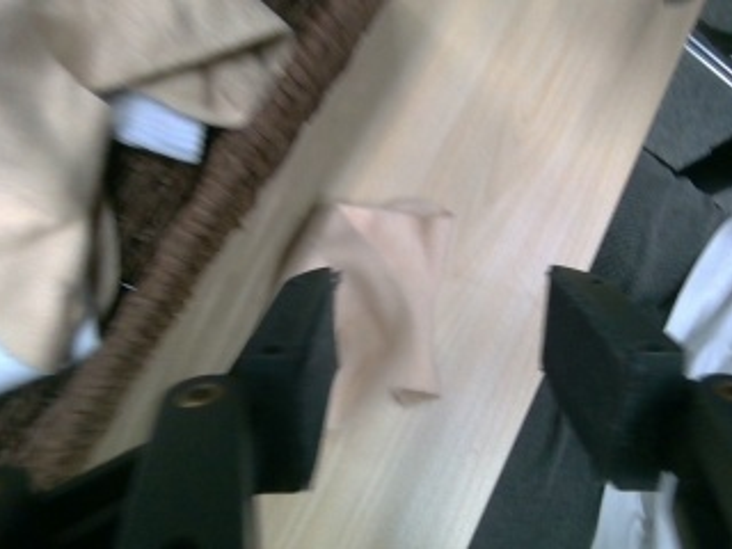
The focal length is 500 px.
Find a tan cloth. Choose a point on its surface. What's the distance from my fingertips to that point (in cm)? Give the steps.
Where the fingertips would meet: pixel (436, 307), depth ≈ 11.4 cm
Tan cloth: pixel (380, 245), depth ≈ 23.4 cm
Forward = object depth - fingertip depth = 23.4 - 11.4 = 12.0 cm
Right of the fingertips ≈ -1.6 cm
Down from the fingertips ≈ -2.1 cm
Straight-line distance = sqrt(forward^2 + right^2 + down^2) = sqrt(12.0^2 + (-1.6)^2 + (-2.1)^2) = 12.3 cm
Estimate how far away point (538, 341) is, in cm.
26.3
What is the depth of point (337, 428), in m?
0.23
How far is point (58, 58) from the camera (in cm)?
17.8
